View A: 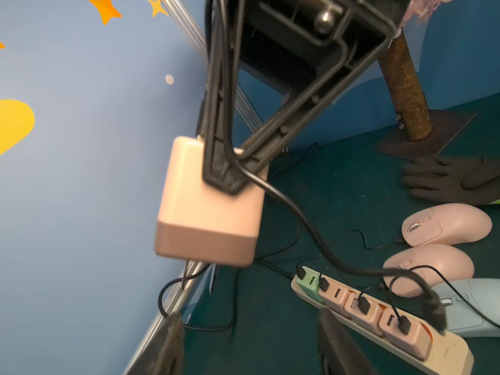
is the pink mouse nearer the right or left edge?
right
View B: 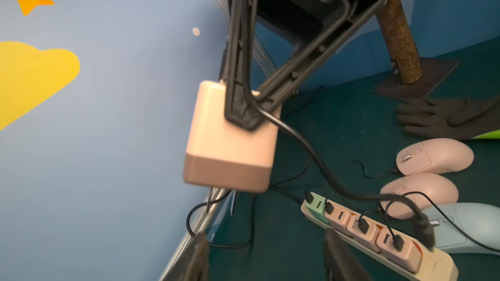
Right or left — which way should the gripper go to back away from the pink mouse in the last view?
left
